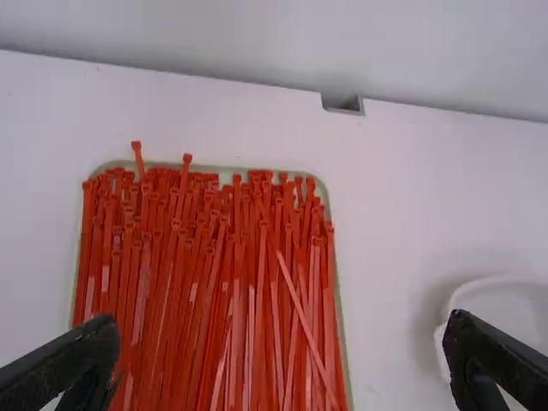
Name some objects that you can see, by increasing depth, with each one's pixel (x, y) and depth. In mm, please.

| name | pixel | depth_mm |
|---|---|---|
| red zip tie | [86, 229] | 313 |
| red zip tie | [116, 253] | 314 |
| red zip tie | [110, 205] | 324 |
| red zip tie | [159, 224] | 330 |
| red zip tie | [154, 198] | 334 |
| red zip tie | [342, 396] | 335 |
| red zip tie | [145, 188] | 336 |
| red zip tie | [134, 190] | 341 |
| red zip tie | [136, 145] | 345 |
| red zip tie | [302, 318] | 346 |
| red zip tie | [298, 179] | 402 |

